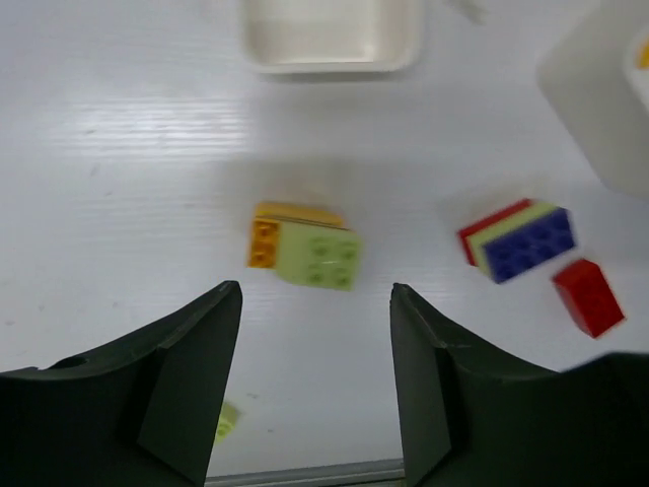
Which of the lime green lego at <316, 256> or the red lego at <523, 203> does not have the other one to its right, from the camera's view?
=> the red lego
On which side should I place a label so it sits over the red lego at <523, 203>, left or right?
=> right
